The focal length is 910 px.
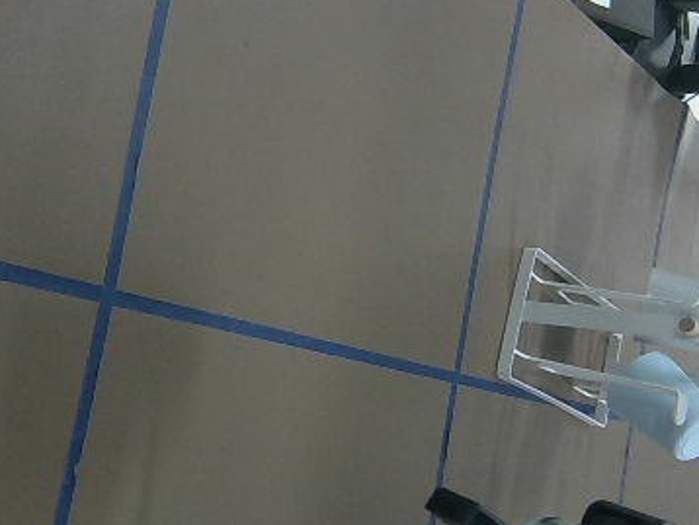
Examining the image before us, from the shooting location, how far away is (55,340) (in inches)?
19.87

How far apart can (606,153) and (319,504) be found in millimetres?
555

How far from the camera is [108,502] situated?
0.539 metres

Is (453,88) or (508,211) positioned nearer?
(453,88)

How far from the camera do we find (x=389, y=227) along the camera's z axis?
0.745 metres

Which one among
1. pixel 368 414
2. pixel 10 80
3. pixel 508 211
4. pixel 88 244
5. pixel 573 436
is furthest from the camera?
pixel 573 436

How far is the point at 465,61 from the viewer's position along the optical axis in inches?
32.08

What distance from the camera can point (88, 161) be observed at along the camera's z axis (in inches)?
20.34

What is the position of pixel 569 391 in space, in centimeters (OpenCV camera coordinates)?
(23.5, 13.9, 100.6)

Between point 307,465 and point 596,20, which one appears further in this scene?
point 596,20

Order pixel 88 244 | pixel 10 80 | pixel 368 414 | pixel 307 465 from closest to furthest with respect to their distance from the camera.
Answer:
pixel 10 80 < pixel 88 244 < pixel 307 465 < pixel 368 414

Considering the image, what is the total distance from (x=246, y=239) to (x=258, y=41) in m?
0.135

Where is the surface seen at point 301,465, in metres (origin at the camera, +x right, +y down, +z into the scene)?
(-0.036, 0.151, 0.675)

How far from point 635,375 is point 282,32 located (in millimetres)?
504

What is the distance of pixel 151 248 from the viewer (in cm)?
55.5

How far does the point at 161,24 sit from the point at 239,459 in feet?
0.968

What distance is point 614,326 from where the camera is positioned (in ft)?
2.751

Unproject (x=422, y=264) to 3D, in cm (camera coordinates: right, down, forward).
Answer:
(6.1, 0.2, 78.2)

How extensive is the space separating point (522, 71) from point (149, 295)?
0.488m

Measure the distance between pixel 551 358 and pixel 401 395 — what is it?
0.263 m

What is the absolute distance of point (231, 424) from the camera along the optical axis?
2.024 ft

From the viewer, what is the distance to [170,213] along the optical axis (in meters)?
0.567
